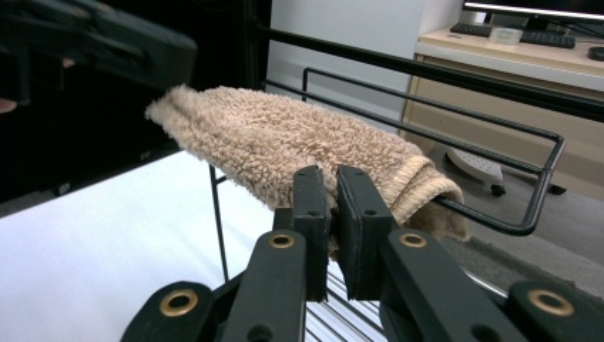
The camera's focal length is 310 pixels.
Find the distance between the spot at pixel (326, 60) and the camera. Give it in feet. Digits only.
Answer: 5.1
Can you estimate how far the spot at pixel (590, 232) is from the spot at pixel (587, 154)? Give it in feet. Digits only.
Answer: 1.9
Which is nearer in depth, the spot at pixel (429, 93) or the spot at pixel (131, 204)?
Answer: spot at pixel (131, 204)
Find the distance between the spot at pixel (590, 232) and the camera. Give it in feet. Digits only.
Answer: 4.5
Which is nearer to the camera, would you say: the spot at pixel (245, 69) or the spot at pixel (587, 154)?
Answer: spot at pixel (587, 154)
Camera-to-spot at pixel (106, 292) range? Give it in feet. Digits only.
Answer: 1.2
